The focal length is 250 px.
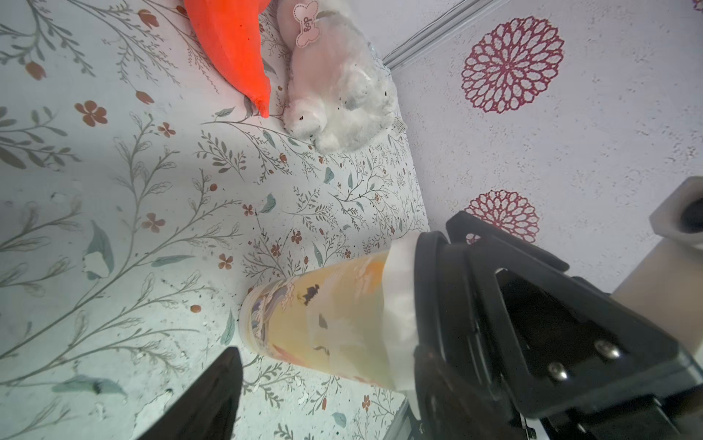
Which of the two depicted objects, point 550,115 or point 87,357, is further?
point 550,115

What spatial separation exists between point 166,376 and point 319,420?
16.7 cm

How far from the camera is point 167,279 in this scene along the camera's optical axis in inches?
7.24

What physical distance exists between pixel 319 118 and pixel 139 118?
0.592 ft

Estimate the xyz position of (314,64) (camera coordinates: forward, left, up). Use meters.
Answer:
(0.301, 0.024, 0.176)

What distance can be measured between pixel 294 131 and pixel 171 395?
0.849ft

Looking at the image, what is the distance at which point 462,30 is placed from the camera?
26.55 inches

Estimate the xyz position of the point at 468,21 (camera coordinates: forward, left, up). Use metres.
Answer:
(0.655, -0.359, 0.492)

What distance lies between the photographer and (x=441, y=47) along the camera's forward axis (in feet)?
2.33

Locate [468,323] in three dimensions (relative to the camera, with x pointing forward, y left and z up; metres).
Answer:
(0.107, -0.059, -0.043)

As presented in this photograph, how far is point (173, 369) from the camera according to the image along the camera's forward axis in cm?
17.4

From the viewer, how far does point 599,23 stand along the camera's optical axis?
522 mm

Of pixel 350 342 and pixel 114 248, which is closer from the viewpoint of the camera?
pixel 350 342

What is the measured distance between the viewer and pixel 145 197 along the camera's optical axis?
18.5 centimetres

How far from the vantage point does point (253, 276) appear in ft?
0.79

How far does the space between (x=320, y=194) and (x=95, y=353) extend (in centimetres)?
26.4

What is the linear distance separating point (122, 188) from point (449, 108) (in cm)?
77.4

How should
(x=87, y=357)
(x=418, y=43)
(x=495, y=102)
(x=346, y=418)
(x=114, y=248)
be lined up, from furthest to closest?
1. (x=418, y=43)
2. (x=495, y=102)
3. (x=346, y=418)
4. (x=114, y=248)
5. (x=87, y=357)

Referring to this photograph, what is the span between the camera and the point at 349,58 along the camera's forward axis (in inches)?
10.23

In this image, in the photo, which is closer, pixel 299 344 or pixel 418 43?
pixel 299 344

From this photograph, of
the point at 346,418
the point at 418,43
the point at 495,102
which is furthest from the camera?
the point at 418,43

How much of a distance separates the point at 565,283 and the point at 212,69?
322 millimetres

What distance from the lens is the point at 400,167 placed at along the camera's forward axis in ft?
2.11
